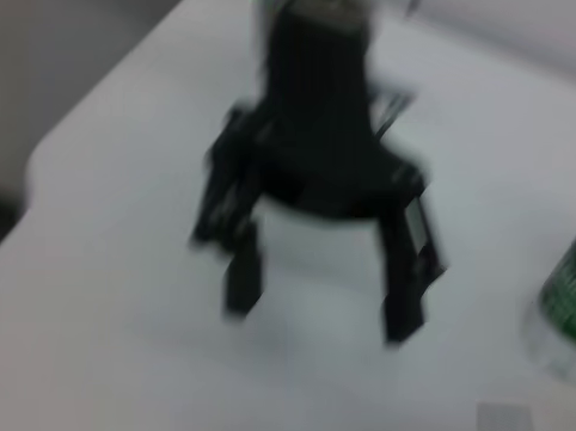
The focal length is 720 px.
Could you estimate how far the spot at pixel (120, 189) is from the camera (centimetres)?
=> The camera is 43.8 centimeters from the spot at pixel (120, 189).
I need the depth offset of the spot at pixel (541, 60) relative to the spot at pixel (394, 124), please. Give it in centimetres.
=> 17.9 centimeters farther.
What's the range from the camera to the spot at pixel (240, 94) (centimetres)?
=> The depth is 55.1 centimeters.
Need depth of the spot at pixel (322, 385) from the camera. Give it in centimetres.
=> It's about 36.6 centimeters away.
